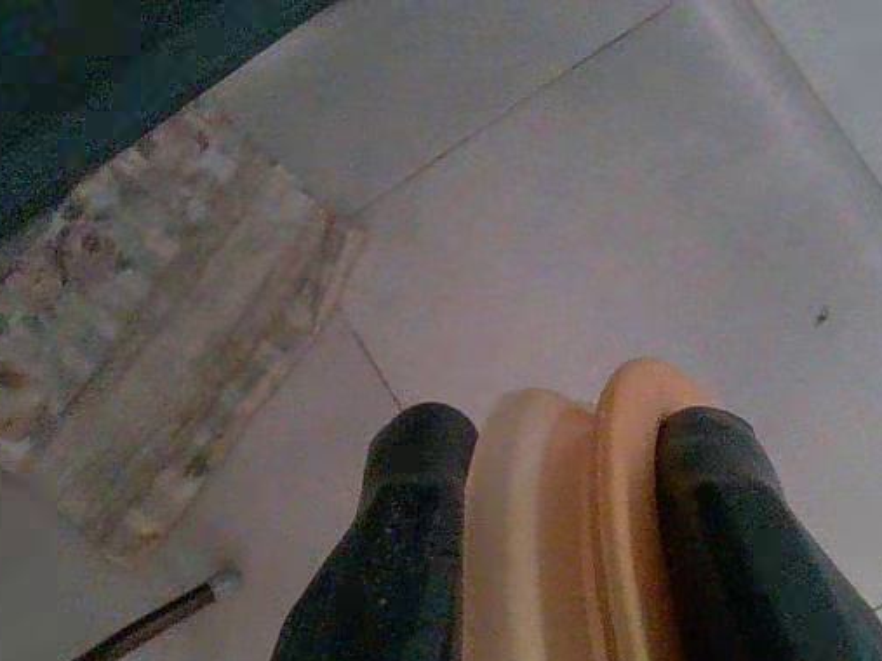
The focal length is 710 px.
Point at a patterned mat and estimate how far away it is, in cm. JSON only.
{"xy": [140, 333], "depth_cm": 72.1}
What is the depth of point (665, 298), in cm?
67.1
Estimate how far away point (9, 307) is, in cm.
73.6
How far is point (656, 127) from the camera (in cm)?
67.8
